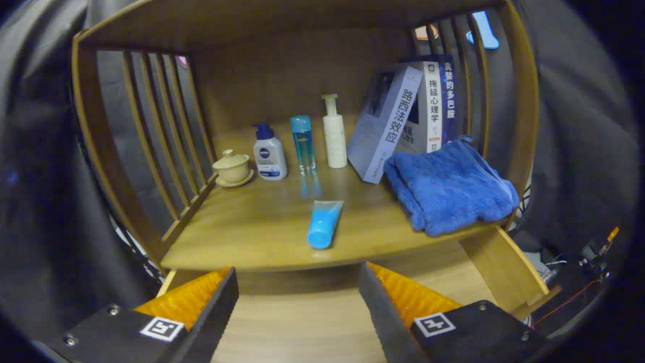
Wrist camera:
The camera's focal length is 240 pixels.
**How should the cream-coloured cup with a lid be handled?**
Gently, keeping it upright

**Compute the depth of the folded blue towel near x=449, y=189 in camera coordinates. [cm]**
28.3

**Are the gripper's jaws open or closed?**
The gripper's jaws are open.

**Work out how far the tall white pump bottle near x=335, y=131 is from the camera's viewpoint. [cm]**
50.3

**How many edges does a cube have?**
Twelve edges

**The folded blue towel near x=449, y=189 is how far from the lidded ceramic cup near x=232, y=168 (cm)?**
40.6

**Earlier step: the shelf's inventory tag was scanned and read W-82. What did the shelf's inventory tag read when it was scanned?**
The inventory tag read W-82.

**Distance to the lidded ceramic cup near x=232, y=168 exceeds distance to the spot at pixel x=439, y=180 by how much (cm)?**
16.4

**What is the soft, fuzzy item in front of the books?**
It is a folded towel.

